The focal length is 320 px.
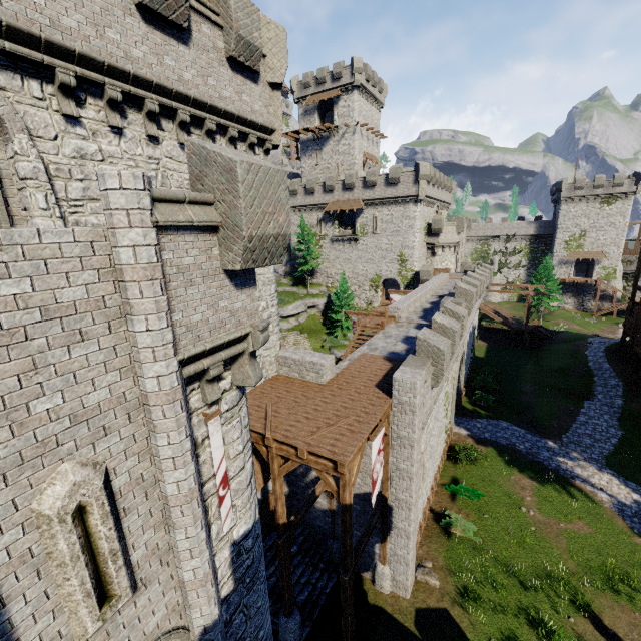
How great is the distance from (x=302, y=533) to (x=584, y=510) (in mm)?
16626

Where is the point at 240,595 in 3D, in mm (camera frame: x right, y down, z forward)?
(-2005, 6923, 8070)

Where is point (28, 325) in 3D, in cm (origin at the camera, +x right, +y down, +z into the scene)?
(-355, 5, 390)

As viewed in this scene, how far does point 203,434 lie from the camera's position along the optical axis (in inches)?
256

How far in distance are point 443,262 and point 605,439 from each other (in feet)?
88.5

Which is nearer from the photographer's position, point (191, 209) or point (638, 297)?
point (191, 209)

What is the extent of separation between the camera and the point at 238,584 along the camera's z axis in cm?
796

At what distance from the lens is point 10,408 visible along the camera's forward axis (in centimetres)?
383

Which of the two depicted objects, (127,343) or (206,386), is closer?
(127,343)

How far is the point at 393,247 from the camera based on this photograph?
42281mm

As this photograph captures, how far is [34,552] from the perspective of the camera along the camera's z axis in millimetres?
4180

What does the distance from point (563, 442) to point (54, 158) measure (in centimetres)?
3298

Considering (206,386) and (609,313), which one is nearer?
(206,386)

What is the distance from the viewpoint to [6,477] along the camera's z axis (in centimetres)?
386

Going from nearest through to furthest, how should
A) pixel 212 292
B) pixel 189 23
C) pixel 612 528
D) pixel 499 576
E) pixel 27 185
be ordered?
pixel 212 292
pixel 27 185
pixel 189 23
pixel 499 576
pixel 612 528

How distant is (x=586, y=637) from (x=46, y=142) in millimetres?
24372

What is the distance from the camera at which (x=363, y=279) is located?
4547cm

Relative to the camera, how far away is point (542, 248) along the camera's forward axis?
206 feet

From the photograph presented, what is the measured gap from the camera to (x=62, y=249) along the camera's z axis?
4.12m

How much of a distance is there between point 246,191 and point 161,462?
4.70 metres

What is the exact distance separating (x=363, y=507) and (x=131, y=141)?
1608 centimetres

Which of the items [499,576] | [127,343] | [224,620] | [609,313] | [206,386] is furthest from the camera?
[609,313]

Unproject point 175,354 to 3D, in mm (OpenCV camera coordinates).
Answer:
(-2291, 531, 5074)
